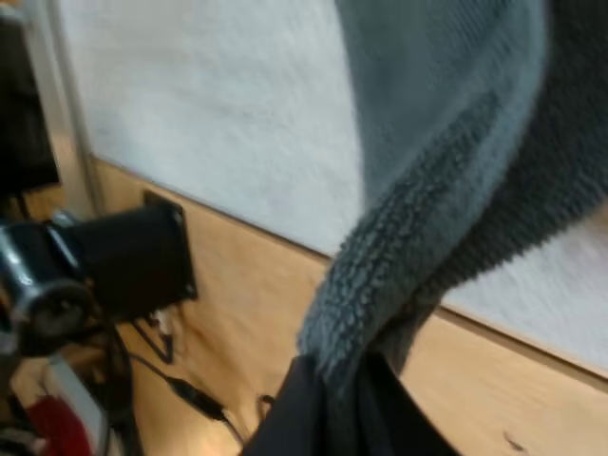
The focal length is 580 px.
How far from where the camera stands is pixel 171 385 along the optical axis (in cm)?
71.4

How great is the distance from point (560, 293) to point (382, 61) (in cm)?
13.0

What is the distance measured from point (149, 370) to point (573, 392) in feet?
2.058

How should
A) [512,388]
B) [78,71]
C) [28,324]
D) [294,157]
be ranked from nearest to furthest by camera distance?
[512,388] < [294,157] < [28,324] < [78,71]

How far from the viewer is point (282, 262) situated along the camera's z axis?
417 millimetres

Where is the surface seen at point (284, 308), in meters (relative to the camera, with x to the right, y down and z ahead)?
(-0.020, 0.054, 0.439)

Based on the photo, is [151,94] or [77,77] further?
[77,77]

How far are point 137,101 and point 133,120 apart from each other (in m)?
0.028

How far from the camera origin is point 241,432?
59.0 centimetres

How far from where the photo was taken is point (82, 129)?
67.2 cm

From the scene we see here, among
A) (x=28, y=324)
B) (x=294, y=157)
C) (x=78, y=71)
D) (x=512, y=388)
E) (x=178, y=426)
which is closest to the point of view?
(x=512, y=388)

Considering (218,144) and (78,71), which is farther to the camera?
(78,71)

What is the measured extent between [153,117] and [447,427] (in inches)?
13.86

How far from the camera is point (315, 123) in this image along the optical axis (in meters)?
0.336

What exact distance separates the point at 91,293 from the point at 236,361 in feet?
0.471

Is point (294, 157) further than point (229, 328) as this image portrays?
No

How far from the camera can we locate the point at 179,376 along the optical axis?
693 mm

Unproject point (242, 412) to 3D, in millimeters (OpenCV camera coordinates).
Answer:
(-67, 174, 573)

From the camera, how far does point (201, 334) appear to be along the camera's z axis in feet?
1.950

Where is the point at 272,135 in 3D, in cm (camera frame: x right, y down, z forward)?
(-2.5, -6.6, 37.6)

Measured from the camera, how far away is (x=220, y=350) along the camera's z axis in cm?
56.4

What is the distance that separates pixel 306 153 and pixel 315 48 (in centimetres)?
6.4

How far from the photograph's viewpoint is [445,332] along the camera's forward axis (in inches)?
12.14
